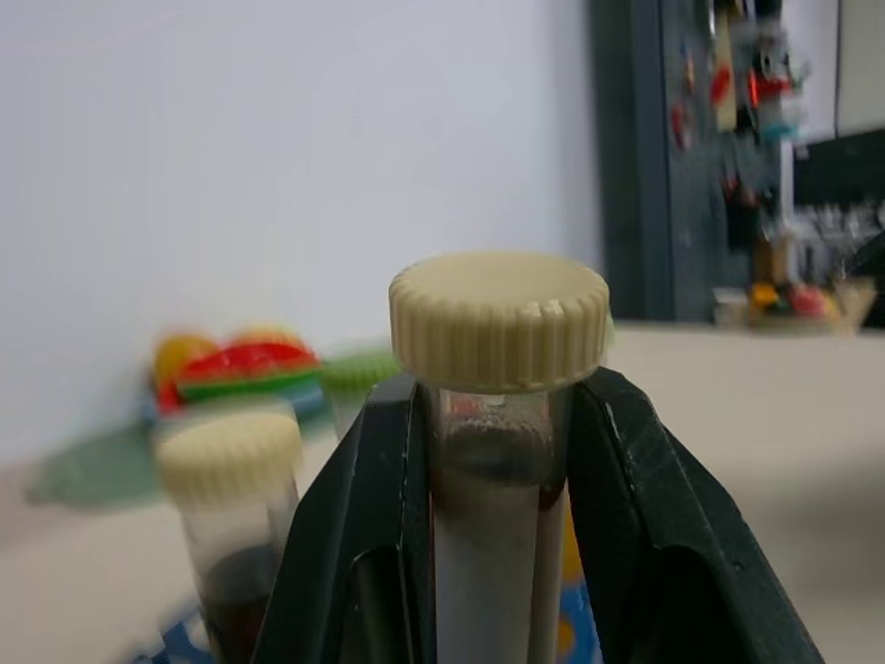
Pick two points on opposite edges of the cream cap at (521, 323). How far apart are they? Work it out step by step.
Actual span ≈ 3.0 cm
Edges: (392, 323), (606, 323)
Span in pixels = 606 − 392 = 214 px
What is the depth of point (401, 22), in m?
0.802
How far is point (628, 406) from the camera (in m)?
0.078
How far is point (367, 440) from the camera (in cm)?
7.4
